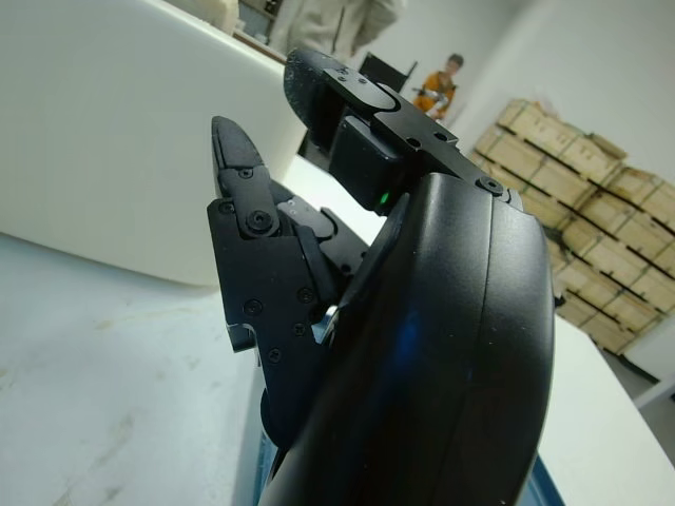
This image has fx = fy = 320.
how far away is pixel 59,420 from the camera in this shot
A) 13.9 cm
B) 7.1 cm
A
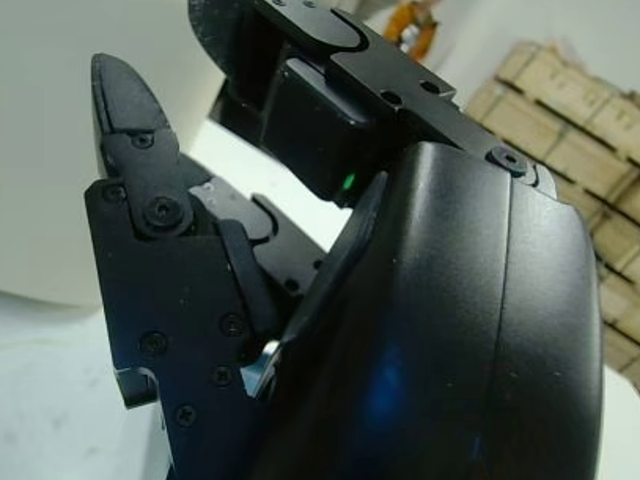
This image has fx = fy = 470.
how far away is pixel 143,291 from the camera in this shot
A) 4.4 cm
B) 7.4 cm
B
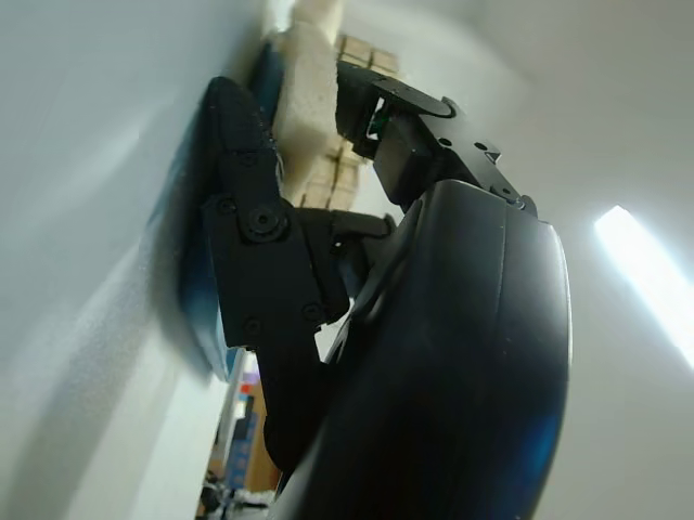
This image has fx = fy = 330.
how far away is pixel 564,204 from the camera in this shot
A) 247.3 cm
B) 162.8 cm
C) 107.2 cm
A
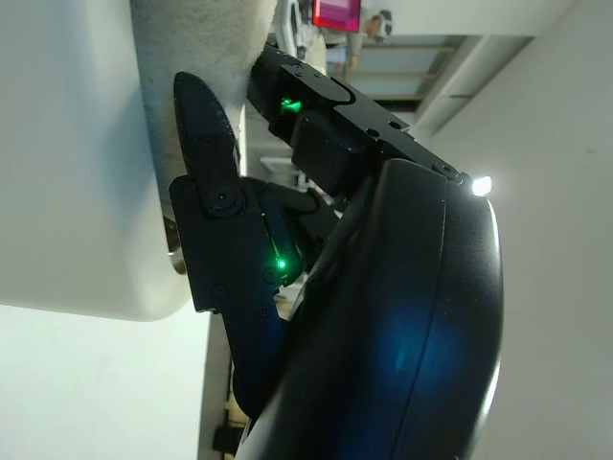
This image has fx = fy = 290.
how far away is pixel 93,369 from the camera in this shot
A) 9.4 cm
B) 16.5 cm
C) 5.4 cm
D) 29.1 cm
D
